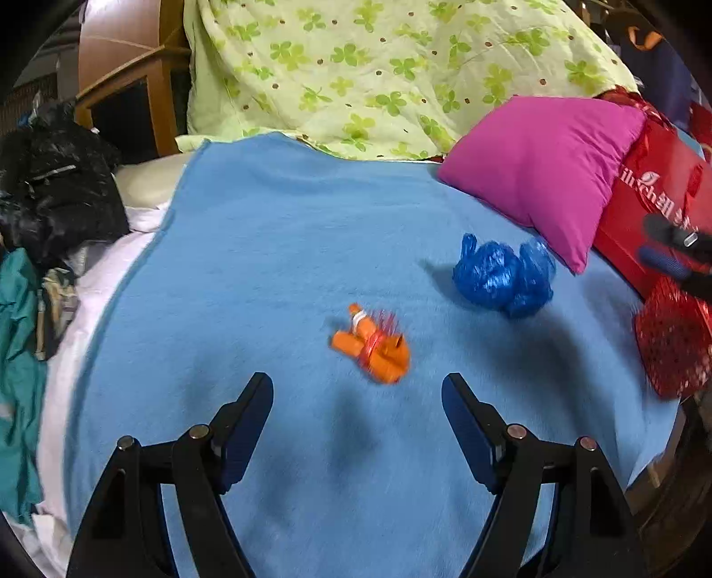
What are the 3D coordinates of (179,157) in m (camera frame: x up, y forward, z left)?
(0.394, 0.533, 0.465)

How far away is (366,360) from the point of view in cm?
20.8

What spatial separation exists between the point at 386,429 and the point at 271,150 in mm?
554

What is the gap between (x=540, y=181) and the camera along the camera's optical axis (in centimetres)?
32.6

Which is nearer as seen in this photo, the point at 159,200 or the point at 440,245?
the point at 440,245

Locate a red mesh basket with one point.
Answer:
(672,338)

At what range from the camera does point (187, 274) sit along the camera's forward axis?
30.2 cm

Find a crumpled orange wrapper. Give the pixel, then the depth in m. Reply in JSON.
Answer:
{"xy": [372, 349], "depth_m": 0.207}

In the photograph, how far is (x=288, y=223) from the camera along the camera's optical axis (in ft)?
1.25

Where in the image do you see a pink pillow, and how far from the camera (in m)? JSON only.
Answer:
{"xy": [543, 174], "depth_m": 0.318}

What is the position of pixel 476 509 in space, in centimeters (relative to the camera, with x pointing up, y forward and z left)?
(-14.2, 13.7, -8.5)

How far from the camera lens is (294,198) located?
438 mm

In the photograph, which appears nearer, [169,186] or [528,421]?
[528,421]

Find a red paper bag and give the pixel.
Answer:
(653, 206)

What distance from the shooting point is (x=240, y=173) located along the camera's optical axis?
1.500ft

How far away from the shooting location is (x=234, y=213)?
0.41m

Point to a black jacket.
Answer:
[54,187]

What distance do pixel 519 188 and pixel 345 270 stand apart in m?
0.33

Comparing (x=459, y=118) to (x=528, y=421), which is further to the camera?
(x=459, y=118)

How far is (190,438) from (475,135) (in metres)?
0.60

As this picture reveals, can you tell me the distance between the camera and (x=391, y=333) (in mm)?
243

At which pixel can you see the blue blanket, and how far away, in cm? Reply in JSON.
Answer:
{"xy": [276, 249], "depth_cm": 33.5}

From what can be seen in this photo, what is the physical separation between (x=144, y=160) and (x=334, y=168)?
66.3 cm
